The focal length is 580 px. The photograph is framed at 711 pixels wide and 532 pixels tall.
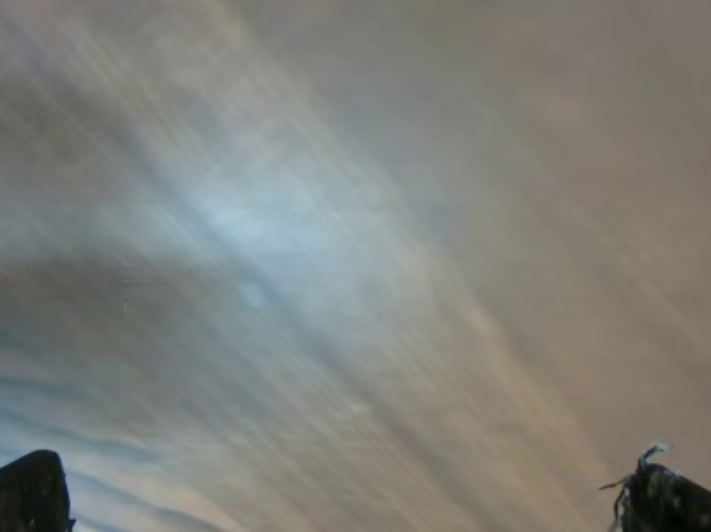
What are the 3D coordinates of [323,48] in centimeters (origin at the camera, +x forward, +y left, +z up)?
(27.0, 1.5, 10.1)

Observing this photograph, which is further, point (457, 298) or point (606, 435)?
point (606, 435)

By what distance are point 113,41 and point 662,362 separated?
1.203 feet

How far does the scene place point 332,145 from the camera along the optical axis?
275 mm

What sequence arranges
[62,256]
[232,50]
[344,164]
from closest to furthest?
[62,256]
[232,50]
[344,164]

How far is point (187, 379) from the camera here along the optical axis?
25.7 cm

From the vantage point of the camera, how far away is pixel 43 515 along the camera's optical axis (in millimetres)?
87

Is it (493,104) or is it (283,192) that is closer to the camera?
(283,192)

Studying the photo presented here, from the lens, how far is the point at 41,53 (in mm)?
225

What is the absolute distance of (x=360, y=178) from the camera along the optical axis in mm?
282

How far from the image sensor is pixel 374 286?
0.948 feet

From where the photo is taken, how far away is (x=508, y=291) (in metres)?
0.322

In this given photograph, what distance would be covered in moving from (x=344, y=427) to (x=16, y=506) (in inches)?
8.60

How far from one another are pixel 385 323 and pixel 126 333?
12.4 cm

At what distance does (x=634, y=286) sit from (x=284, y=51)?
25.4cm

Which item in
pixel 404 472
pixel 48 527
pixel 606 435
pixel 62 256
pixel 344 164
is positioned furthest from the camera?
pixel 606 435

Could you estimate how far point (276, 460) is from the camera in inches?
10.85

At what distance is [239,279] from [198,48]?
0.101 metres

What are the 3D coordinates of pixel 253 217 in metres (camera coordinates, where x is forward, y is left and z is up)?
(0.263, 0.047, 0.022)

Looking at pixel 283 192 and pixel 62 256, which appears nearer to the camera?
pixel 62 256

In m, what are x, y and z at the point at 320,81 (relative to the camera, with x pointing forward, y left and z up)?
(0.270, 0.017, 0.086)

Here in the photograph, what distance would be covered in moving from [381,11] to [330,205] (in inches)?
3.81

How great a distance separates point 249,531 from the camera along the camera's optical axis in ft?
0.896
